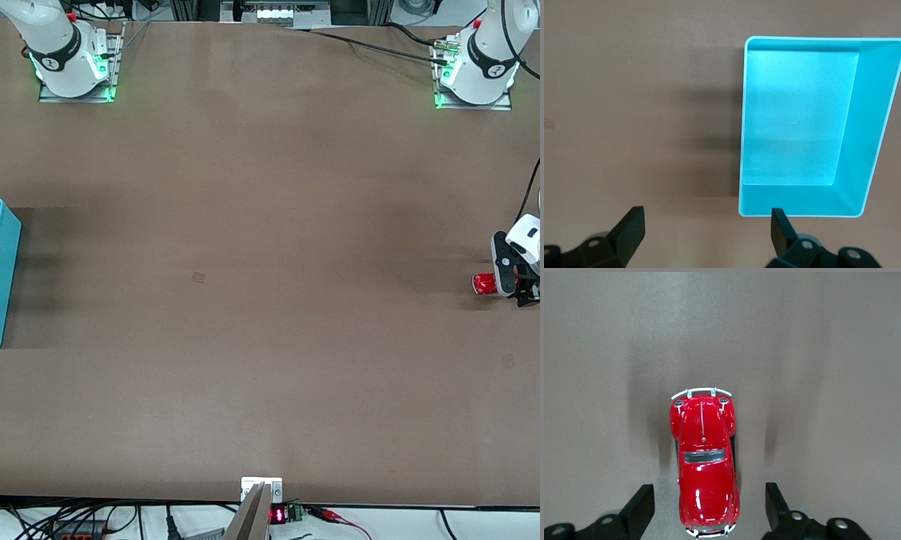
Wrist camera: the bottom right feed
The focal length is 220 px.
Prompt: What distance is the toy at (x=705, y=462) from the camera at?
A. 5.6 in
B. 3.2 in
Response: A

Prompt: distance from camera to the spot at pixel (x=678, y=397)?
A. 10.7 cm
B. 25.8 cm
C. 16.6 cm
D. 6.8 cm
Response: C

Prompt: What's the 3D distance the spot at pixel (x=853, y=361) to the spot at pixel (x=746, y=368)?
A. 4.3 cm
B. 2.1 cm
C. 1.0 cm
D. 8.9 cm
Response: D

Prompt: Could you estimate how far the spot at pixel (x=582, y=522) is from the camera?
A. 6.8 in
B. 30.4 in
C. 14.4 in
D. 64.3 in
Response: A

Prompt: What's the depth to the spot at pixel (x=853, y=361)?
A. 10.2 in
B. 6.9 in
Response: B

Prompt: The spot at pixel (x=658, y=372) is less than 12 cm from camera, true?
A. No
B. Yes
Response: A

